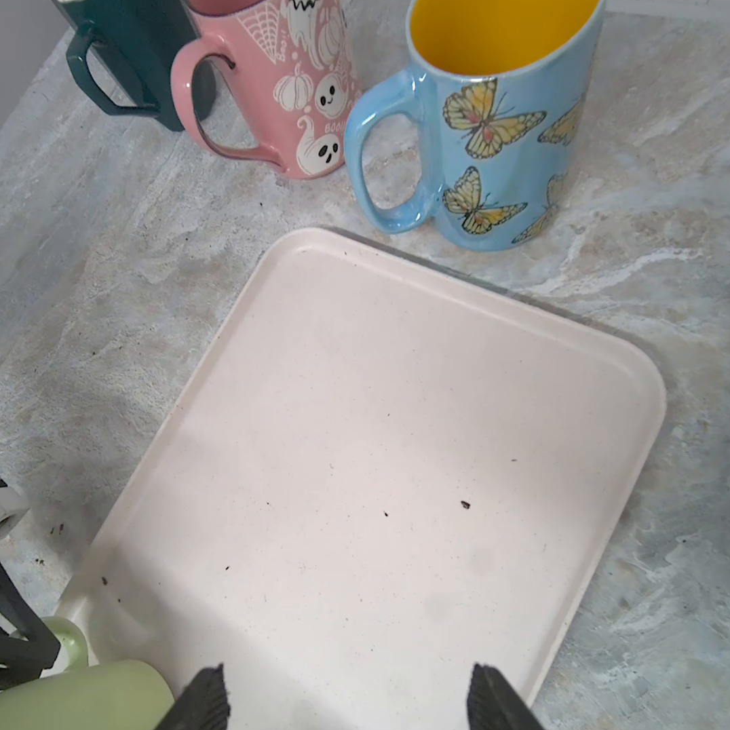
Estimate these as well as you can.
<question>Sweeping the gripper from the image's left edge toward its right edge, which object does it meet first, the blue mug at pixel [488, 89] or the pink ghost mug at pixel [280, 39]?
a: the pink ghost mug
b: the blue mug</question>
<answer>a</answer>
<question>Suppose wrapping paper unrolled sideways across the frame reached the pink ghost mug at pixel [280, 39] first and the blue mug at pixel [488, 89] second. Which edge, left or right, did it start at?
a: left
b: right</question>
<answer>a</answer>
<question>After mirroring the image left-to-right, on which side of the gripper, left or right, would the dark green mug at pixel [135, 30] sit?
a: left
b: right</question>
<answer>b</answer>
